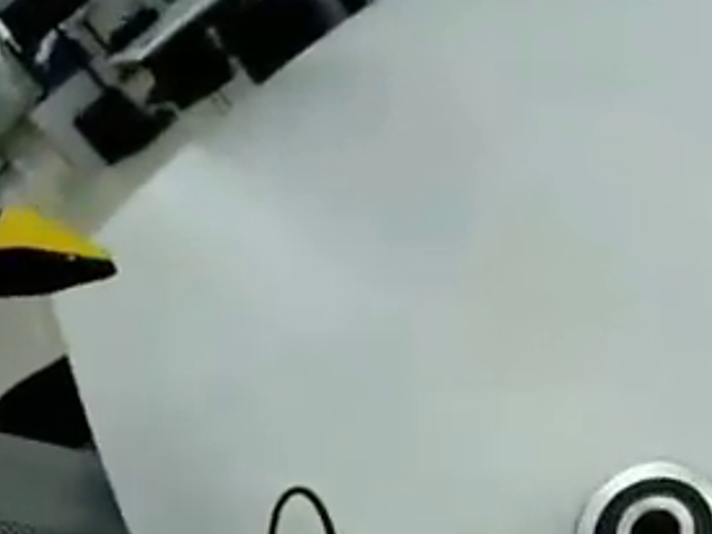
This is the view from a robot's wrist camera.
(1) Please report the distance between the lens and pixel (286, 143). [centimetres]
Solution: Around 39.2 centimetres.
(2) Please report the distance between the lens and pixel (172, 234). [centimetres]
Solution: Around 37.6 centimetres.
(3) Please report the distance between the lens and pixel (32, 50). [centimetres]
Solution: Around 277.0 centimetres.
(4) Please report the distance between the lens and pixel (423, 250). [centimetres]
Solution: Around 24.2 centimetres.
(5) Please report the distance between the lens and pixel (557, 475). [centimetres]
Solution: Around 14.6 centimetres.
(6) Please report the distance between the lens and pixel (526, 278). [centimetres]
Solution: Around 20.4 centimetres.
